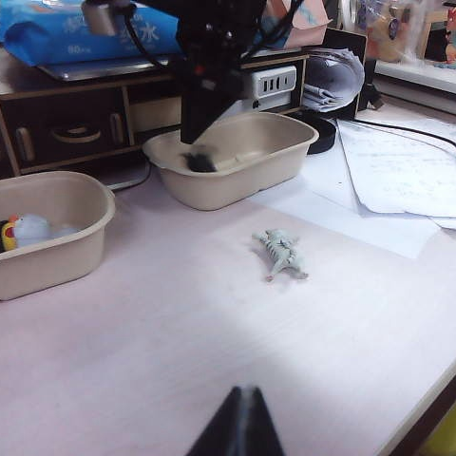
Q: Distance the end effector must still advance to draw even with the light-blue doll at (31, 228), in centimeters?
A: Roughly 21.3cm.
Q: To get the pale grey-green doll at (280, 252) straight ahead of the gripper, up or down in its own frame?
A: Down.
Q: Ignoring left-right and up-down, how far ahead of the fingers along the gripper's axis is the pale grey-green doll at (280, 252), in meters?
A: Roughly 0.234m.
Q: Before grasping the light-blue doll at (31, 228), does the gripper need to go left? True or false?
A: True.
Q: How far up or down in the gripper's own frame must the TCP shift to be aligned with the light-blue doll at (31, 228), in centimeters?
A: Down: 7.5cm.
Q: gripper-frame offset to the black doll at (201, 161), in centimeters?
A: Left: 9.4cm; down: 8.9cm; forward: 39.8cm.
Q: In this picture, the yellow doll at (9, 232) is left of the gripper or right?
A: Left.
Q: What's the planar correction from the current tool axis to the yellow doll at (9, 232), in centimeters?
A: Left: 19.6cm; down: 7.5cm.
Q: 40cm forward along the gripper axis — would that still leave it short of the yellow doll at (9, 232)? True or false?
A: False.
